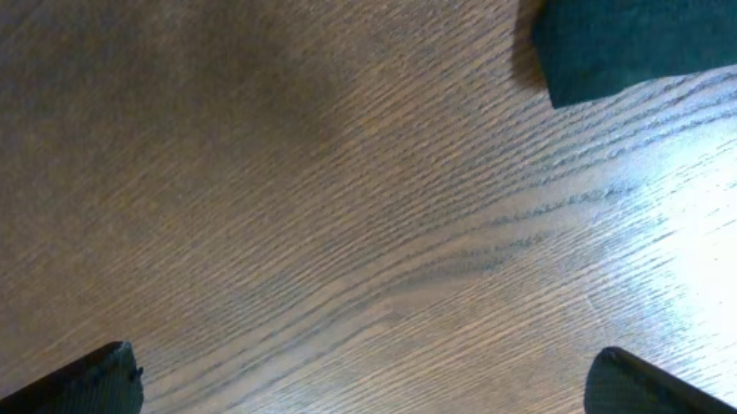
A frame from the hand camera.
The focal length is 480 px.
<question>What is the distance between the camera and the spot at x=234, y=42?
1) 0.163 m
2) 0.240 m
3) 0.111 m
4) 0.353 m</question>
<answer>1</answer>
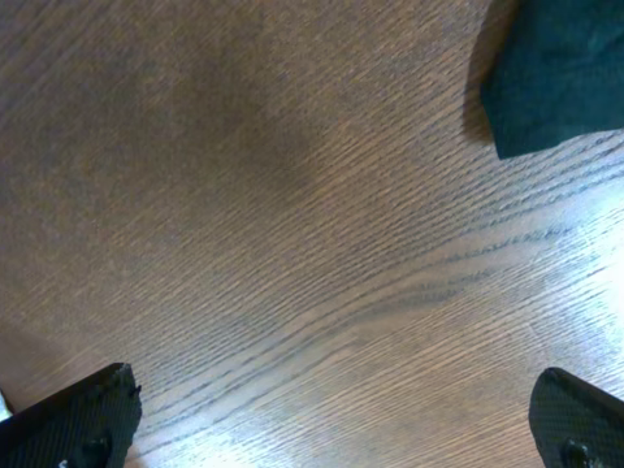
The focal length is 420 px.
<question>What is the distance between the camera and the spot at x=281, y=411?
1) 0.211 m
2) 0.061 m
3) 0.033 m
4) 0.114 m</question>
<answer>1</answer>
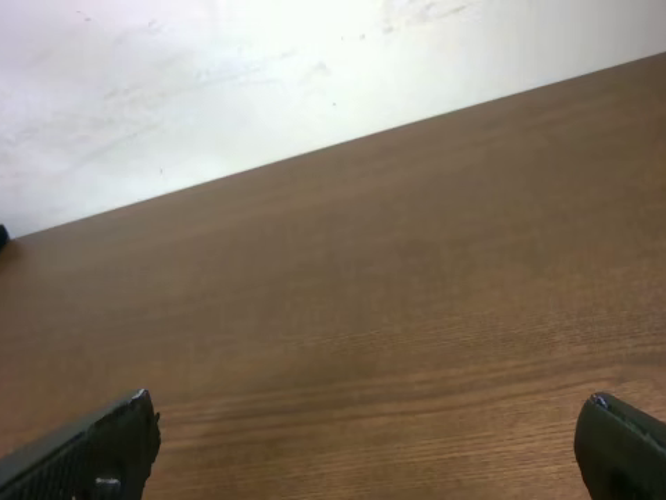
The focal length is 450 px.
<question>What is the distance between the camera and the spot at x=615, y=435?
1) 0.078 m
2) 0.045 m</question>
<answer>1</answer>
